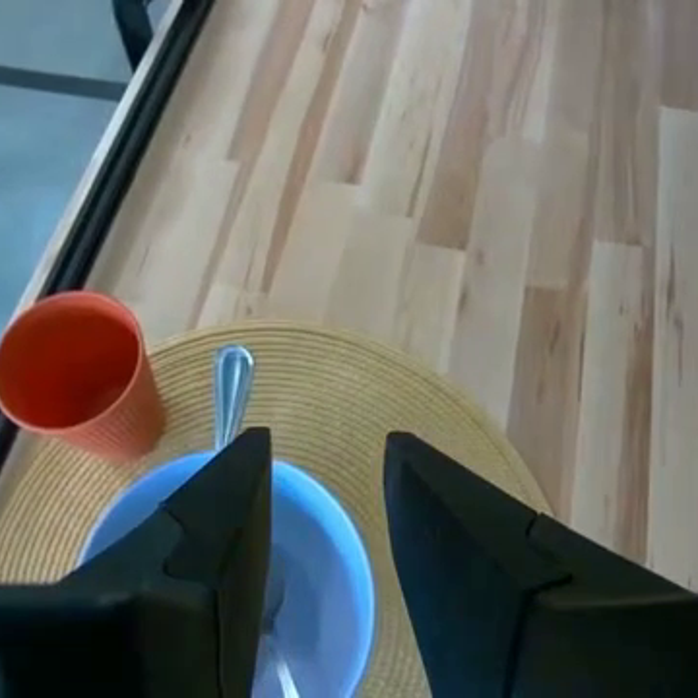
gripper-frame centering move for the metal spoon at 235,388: 1.4 inches to the left; 3.0 inches down
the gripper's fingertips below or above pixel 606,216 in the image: Below
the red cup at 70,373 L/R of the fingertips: Left
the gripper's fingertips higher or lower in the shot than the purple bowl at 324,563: Higher
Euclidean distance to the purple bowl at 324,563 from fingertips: 10.4 inches
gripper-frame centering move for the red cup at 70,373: 5.6 inches to the left; 3.5 inches down
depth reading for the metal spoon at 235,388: 13.2 inches
